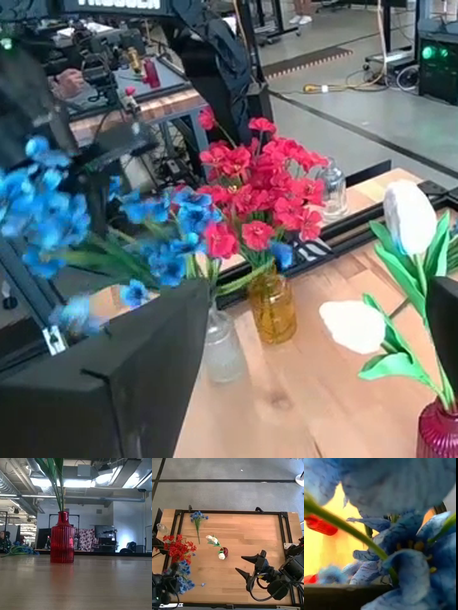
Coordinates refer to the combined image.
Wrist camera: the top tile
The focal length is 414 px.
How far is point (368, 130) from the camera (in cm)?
333.7
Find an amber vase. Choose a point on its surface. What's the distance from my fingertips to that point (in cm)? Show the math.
Where the fingertips would meet: pixel (320, 295), depth: about 10.9 cm
Amber vase: pixel (272, 306), depth: about 59.1 cm
Forward = object depth - fingertip depth = 59.1 - 10.9 = 48.2 cm
Right of the fingertips: about -2.2 cm
Down from the fingertips: about 9.7 cm
Total distance = sqrt(forward^2 + right^2 + down^2) = sqrt(48.2^2 + (-2.2)^2 + 9.7^2) = 49.2 cm
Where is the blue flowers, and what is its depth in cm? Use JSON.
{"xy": [20, 208], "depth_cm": 30.0}
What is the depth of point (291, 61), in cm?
527.7
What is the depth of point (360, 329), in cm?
25.3
